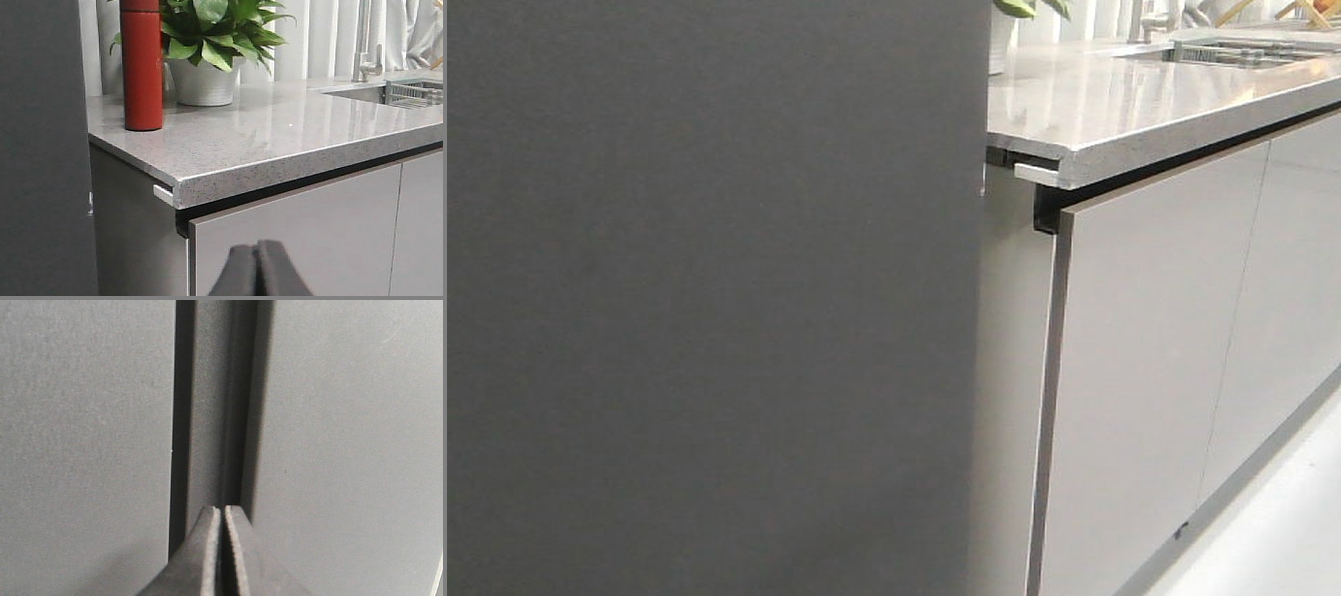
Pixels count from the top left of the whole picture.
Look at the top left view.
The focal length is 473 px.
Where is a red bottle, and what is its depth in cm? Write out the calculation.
Pixel: (142, 61)
Endpoints: (123, 62), (162, 60)
Span in pixels = sqrt((162 - 123)^2 + (62 - 60)^2) = 39 px
Physical span ≈ 7.1 cm
Distance from the camera = focal length * physical span / span in pixels = 473 * 7.1 / 39 = 86.1 cm
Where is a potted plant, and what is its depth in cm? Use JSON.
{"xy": [203, 17], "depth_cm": 101.9}
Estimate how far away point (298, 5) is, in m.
1.568
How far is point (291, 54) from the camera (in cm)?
162.3
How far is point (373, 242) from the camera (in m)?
0.961
